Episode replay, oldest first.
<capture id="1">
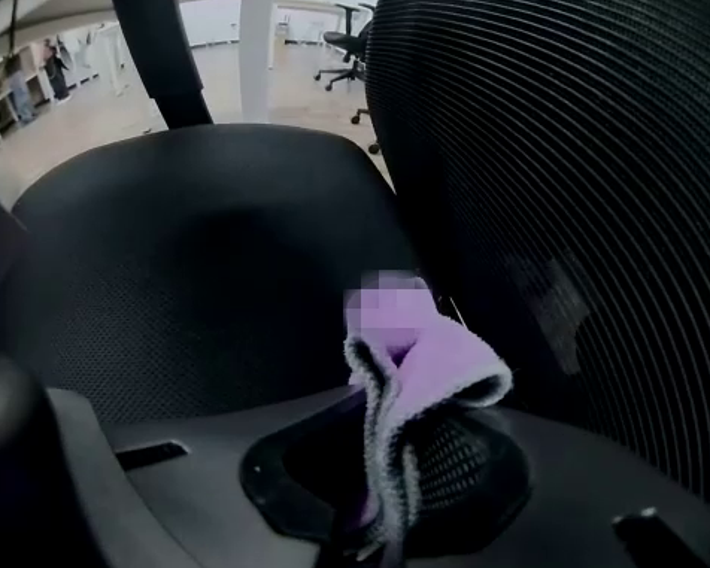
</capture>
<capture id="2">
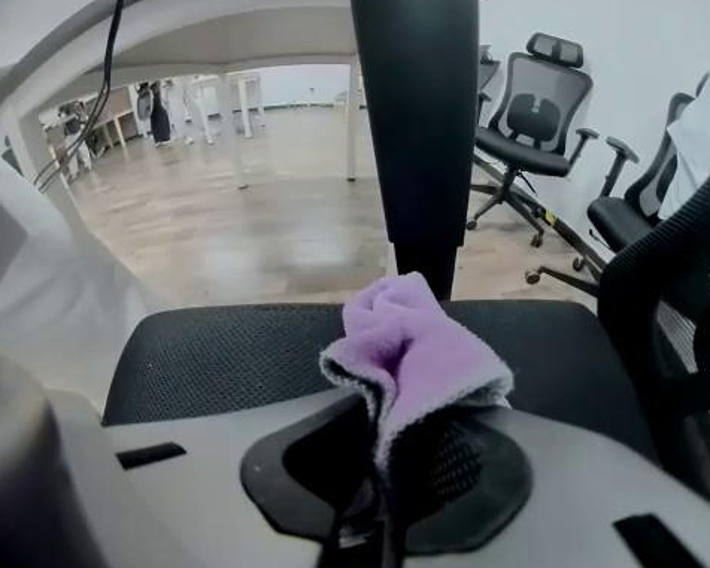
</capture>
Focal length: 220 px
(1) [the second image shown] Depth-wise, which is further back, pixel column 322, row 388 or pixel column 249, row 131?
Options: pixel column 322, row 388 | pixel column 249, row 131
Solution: pixel column 249, row 131
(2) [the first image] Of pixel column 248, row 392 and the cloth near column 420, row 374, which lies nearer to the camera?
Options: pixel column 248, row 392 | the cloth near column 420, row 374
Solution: the cloth near column 420, row 374
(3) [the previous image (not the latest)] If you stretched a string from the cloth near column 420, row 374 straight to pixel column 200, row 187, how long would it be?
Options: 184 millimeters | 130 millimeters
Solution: 184 millimeters
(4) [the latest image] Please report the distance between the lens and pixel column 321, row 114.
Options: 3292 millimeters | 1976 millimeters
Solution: 3292 millimeters
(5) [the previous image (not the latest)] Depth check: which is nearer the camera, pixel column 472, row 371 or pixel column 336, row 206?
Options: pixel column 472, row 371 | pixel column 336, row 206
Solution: pixel column 472, row 371
